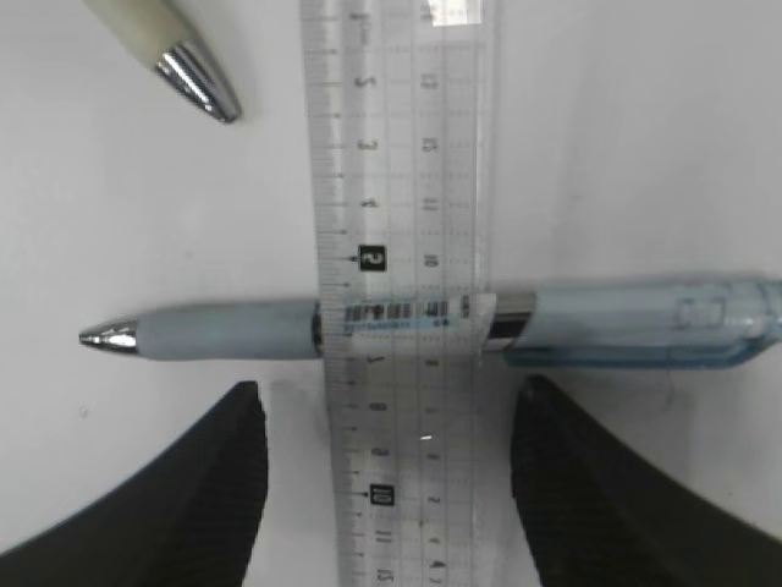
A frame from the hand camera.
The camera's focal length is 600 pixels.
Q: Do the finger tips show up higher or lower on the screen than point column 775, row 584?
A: higher
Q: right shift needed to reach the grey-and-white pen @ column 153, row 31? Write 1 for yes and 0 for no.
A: 0
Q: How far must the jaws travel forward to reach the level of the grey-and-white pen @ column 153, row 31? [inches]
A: 0.9 inches
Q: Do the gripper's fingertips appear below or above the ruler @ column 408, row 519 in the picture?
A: above
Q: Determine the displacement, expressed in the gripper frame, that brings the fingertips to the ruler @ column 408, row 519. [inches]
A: right: 0.2 inches, down: 1.1 inches, back: 0.2 inches
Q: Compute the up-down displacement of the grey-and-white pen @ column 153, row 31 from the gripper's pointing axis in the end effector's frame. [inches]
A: up: 2.6 inches
